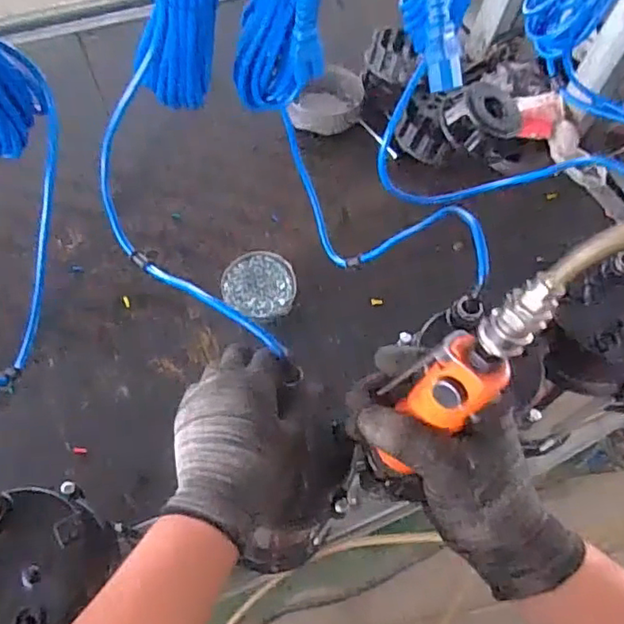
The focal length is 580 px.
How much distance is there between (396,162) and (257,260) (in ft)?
1.040

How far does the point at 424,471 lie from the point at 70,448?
506mm

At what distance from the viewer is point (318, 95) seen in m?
1.052

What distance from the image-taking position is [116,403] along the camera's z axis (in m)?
0.744

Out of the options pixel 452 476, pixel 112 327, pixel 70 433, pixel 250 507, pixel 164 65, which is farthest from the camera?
pixel 112 327

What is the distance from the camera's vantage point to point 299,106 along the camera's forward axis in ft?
3.284

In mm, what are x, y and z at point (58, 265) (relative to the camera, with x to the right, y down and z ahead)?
(-369, -68, 818)

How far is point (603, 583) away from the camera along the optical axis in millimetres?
361

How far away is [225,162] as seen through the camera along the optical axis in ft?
3.135

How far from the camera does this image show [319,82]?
3.484ft

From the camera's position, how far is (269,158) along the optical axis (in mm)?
952

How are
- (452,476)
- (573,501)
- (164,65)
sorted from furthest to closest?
(573,501)
(164,65)
(452,476)

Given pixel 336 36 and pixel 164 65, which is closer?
pixel 164 65

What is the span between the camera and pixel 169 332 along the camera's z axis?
799 mm

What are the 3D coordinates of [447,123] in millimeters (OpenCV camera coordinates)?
(215, -303, 957)

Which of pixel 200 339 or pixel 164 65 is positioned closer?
pixel 164 65

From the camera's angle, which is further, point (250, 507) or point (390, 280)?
point (390, 280)

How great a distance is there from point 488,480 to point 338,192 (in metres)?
0.668

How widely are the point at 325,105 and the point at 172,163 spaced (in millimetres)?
296

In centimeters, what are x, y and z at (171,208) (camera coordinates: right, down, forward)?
(-22.5, -16.6, 91.4)

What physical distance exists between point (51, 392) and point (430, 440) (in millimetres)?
549

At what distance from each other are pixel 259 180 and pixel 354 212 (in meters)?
0.161

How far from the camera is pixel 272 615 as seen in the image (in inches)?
50.96
